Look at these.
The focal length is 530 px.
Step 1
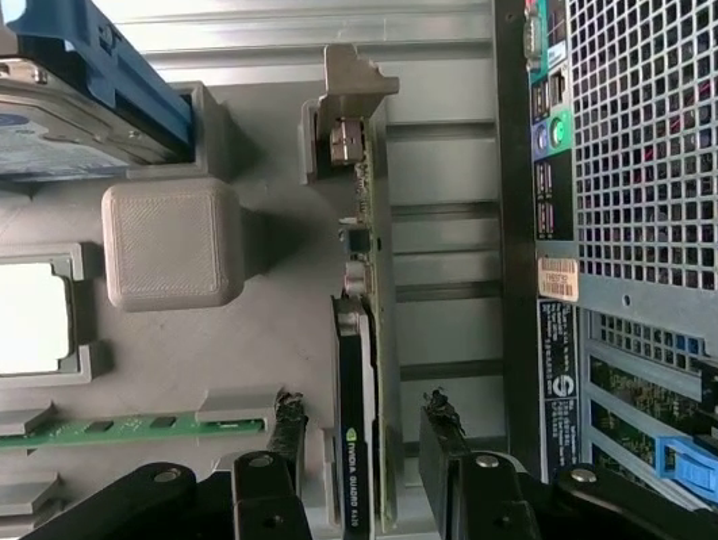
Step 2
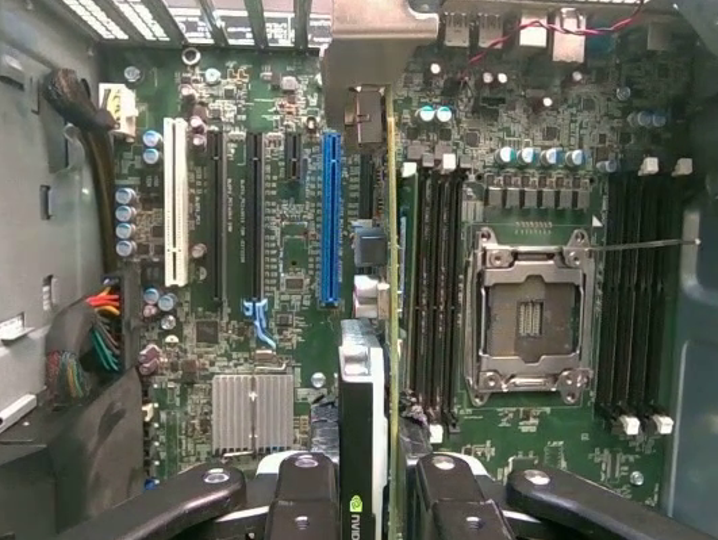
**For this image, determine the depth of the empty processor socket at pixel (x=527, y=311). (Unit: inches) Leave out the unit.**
12.2

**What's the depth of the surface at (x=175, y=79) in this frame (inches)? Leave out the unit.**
10.8

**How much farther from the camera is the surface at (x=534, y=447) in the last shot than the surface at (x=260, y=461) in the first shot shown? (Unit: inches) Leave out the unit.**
8.6

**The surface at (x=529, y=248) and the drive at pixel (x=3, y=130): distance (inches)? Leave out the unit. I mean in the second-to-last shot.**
8.4

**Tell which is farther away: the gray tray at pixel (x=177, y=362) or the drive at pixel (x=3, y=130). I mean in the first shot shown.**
gray tray

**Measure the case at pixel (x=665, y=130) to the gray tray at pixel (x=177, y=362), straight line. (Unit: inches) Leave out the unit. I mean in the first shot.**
8.7

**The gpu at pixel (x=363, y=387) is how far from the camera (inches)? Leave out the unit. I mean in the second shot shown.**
4.8

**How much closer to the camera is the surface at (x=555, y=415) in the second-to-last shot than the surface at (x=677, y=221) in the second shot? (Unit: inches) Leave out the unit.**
2.2

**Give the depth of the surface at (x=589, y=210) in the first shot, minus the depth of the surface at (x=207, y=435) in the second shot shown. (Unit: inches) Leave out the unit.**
-3.7

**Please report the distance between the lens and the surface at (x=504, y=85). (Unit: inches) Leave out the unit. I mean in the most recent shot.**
11.5

